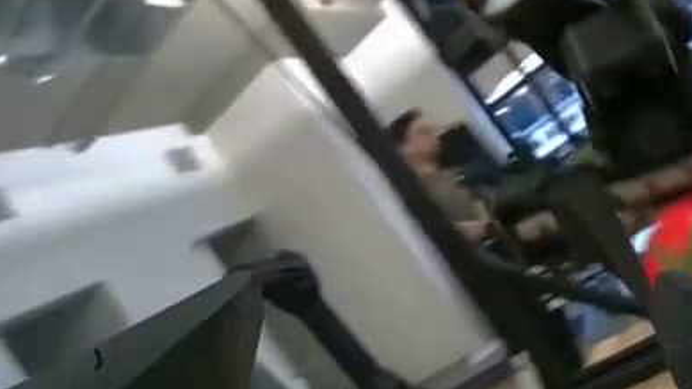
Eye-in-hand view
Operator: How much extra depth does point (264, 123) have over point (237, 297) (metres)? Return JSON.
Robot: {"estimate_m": 4.86}
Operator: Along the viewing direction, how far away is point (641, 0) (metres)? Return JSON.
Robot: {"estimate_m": 0.26}
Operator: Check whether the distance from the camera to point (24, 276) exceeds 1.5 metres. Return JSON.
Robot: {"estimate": true}
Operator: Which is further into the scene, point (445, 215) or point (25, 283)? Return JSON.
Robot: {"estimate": "point (25, 283)"}
